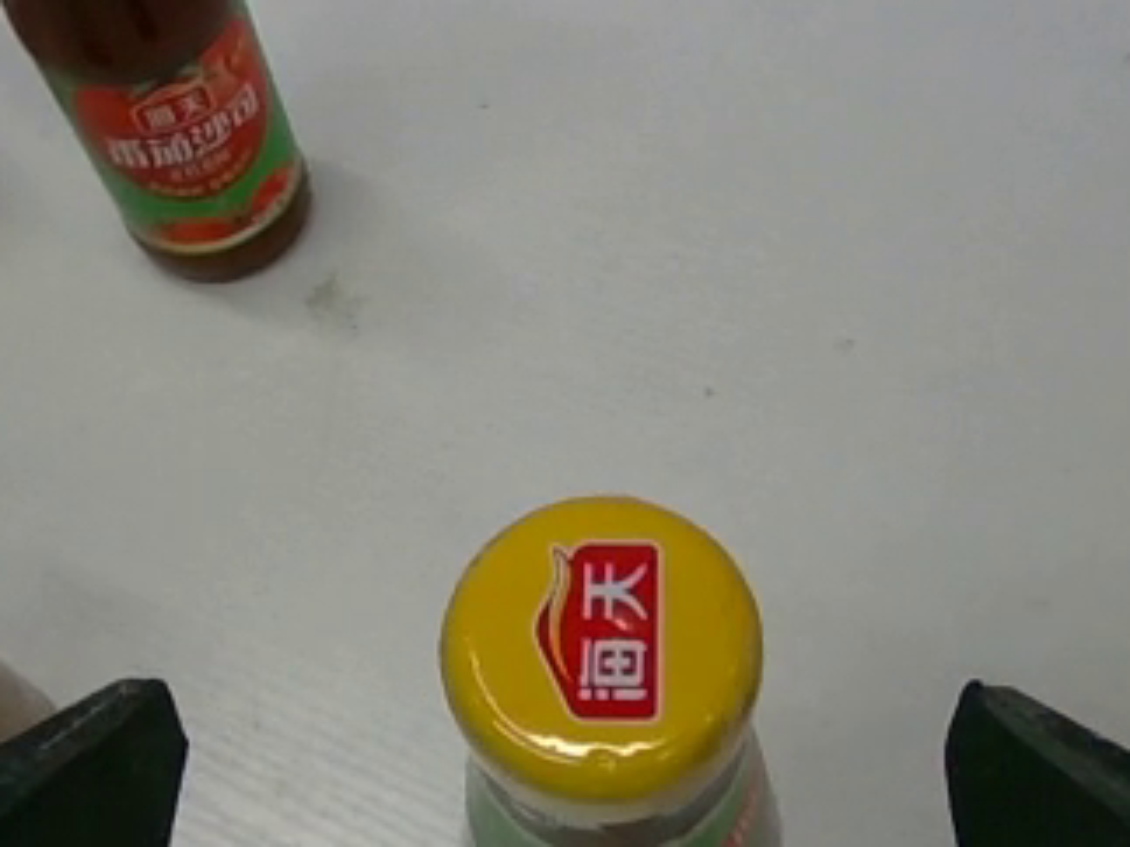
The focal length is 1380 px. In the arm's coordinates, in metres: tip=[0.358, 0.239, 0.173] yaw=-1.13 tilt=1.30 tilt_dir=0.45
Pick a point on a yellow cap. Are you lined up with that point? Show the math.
Yellow cap: at (603, 628)
Spot straight below the gripper: (555, 712)
Gap right in the image: about 0.006 m
Gap up in the image: about 0.003 m
Image right, in the arm's axes = (cos(yaw), sin(yaw)) = (cos(-1.13), sin(-1.13)) = (0.427, -0.904)
Image up, in the arm's axes = (-sin(yaw), cos(yaw)) = (0.904, 0.427)
Move = gap right * image right + gap up * image up = 0.006 * (0.427, -0.904) + 0.003 * (0.904, 0.427) = (0.005, -0.004) m
Target = tip + move = (0.358, 0.239) + (0.005, -0.004) = (0.363, 0.235) m
Length of the move = sqrt(0.005^2 + (-0.004)^2) = 0.006 m
Lined up (within 0.02 m)? 0.006 < 0.02, so yes
